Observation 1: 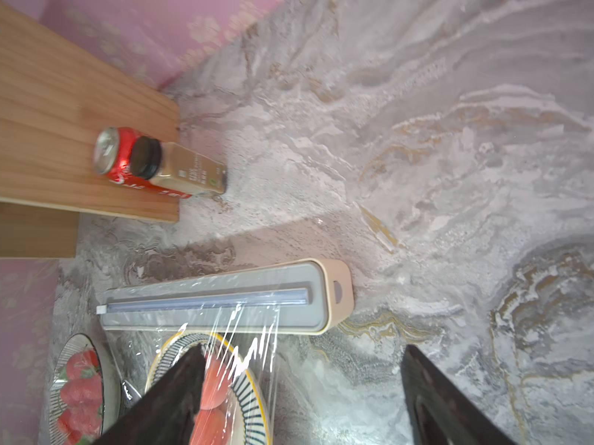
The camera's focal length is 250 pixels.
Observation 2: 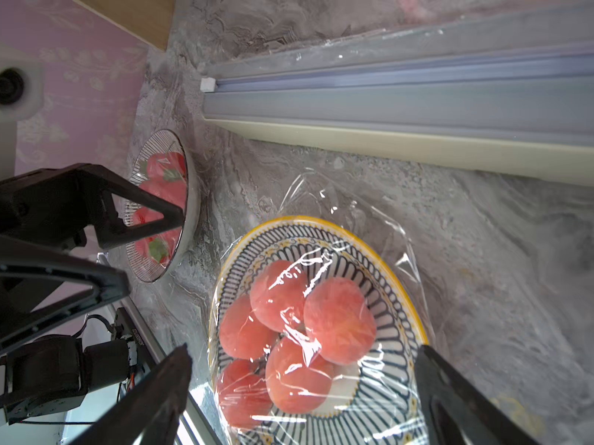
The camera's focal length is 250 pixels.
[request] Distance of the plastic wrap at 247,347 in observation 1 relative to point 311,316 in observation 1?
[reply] Roughly 0.142 meters.
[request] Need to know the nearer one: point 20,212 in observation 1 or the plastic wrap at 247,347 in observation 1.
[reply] the plastic wrap at 247,347 in observation 1
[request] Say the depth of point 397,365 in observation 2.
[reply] I'd estimate 0.162 meters.
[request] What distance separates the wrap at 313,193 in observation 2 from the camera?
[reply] 0.231 meters or so.
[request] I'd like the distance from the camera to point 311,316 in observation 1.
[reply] That's 0.192 meters.
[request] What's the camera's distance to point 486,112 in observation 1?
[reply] Looks like 0.200 meters.
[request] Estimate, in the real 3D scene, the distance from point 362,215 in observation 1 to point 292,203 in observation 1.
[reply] Around 0.084 meters, point to point.
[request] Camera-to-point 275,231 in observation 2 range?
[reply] Close to 0.212 meters.
